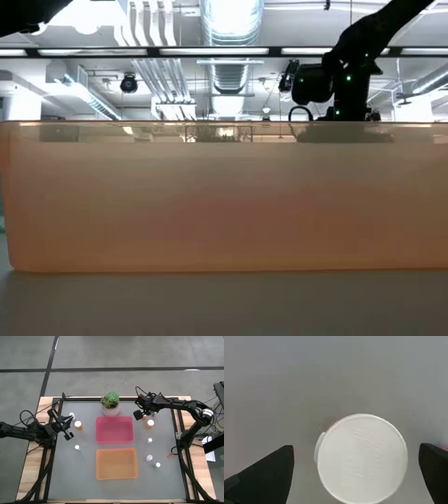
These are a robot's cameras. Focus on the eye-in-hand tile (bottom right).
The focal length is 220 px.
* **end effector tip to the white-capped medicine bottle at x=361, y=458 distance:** 0.2 centimetres
